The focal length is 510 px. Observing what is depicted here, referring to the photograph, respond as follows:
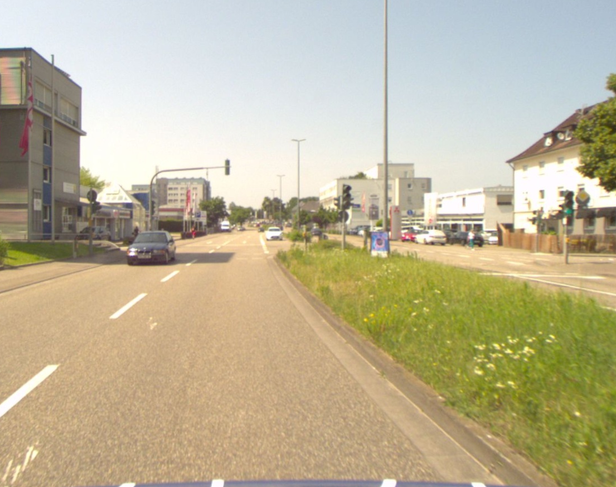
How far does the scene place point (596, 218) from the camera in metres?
49.0

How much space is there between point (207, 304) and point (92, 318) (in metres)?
2.54

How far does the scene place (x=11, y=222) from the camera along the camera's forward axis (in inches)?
1268

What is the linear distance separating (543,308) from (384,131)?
10.3 meters

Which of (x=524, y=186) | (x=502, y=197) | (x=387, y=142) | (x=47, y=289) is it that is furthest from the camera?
(x=502, y=197)

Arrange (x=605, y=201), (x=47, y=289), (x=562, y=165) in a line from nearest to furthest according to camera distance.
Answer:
(x=47, y=289) < (x=605, y=201) < (x=562, y=165)

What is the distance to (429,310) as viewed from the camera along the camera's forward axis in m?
7.98

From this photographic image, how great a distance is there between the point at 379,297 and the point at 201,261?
49.1ft

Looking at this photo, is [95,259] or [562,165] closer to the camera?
[95,259]

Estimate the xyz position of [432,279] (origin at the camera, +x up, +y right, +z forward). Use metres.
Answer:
(-0.75, 2.48, 11.53)

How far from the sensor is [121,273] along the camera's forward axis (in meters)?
17.0

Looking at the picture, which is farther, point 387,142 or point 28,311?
point 387,142

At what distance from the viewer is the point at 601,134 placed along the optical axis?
26.0m

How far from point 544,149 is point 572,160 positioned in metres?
4.27

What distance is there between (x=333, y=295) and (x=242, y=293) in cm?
282

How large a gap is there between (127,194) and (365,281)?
56.3 metres

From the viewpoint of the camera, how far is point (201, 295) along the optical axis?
11.8m

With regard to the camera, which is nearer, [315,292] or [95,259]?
[315,292]

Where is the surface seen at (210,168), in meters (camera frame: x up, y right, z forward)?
(5.54, -7.56, 36.57)

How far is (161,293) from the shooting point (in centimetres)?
1215

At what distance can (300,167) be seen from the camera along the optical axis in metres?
51.8

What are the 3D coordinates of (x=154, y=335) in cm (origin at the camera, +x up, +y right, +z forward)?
(-141, -243, 753)

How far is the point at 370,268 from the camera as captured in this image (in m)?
13.5
